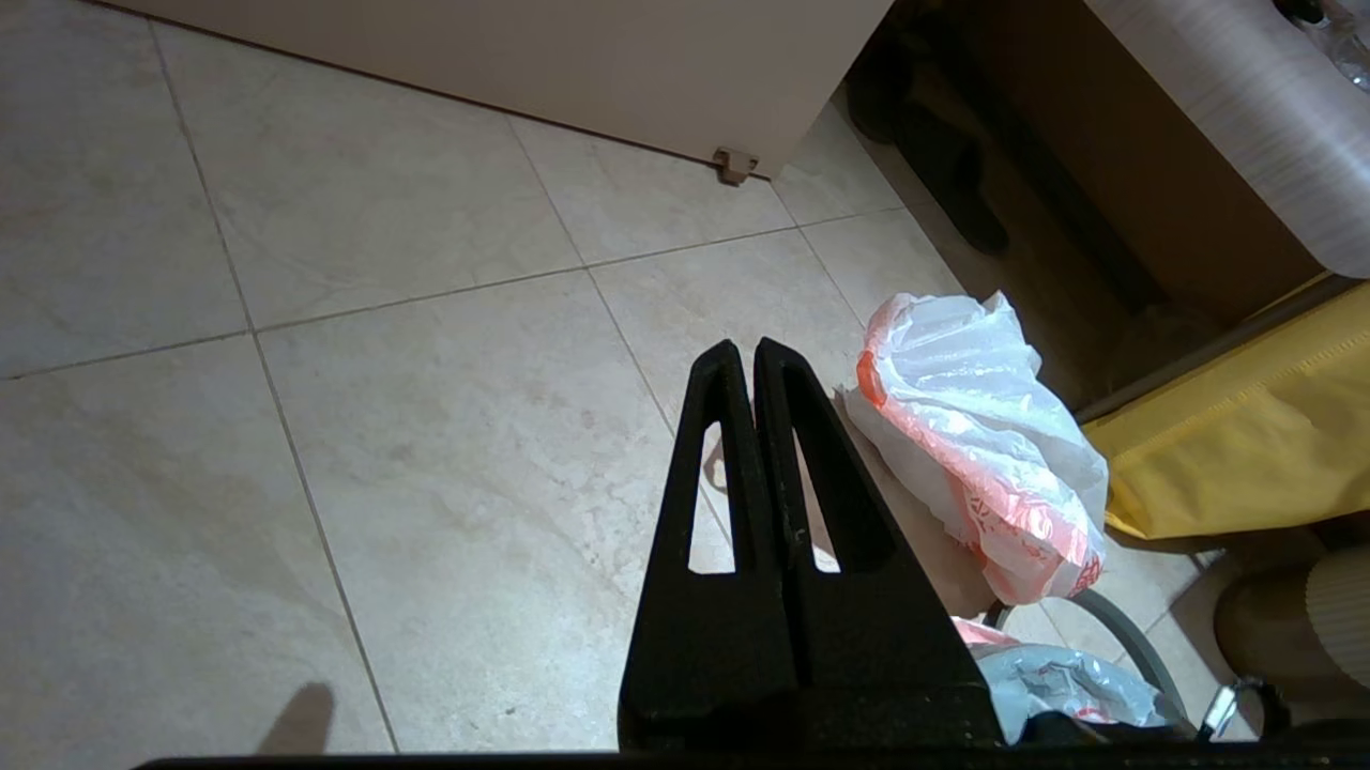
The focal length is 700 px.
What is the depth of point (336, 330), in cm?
57.7
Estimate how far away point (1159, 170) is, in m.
0.91
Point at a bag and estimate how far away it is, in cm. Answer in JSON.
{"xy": [972, 431], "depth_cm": 49.1}
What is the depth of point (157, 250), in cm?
55.2
